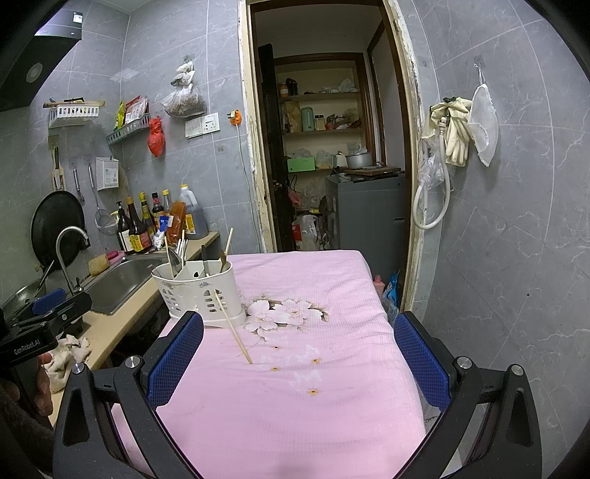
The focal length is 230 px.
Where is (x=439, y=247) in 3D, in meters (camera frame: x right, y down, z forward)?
(0.703, -0.006, 0.960)

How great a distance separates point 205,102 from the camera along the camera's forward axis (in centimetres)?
79.4

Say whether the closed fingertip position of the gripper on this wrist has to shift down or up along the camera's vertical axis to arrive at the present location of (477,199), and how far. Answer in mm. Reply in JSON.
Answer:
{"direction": "up", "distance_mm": 212}

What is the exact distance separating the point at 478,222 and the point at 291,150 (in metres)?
1.877

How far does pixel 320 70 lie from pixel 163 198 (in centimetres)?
195.0

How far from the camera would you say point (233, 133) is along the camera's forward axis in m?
0.856

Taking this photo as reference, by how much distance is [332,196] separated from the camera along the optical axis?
142.6cm

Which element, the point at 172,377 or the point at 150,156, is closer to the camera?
the point at 172,377

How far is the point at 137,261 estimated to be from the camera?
83.0 cm

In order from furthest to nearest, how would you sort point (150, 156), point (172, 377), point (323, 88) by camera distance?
point (323, 88) → point (150, 156) → point (172, 377)

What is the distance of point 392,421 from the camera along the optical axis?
0.214 meters

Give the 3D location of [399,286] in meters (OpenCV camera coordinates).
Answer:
(0.616, 0.227, 1.255)

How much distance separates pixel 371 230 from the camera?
1367 millimetres

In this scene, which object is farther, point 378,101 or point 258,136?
point 378,101

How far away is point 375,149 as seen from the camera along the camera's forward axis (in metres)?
1.886

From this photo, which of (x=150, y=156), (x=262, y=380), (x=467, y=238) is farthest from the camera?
(x=150, y=156)

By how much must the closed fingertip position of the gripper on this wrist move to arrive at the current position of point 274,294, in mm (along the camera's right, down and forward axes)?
(-54, 73, 404)

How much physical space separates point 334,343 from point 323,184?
194.2cm

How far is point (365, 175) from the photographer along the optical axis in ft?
4.422

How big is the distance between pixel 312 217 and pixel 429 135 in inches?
53.86

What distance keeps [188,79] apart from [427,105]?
1.036 m

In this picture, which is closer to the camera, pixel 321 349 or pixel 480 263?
pixel 321 349

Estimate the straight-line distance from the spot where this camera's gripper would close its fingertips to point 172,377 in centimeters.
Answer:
7.9

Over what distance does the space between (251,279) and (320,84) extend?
7.019ft

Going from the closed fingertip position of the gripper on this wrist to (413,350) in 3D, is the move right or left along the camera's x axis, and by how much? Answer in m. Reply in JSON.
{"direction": "right", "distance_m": 0.049}

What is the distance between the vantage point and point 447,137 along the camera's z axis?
623 millimetres

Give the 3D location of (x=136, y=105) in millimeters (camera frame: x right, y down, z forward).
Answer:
(-782, -701, 727)
